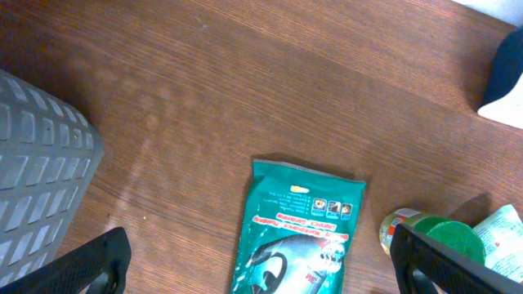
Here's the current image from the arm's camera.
Between the green packet at (304, 201) and the white packet at (500, 229), the one closer to the gripper's fingertips is the green packet.
From the jaws, the green-lidded jar is off to the right as seen in the photo.
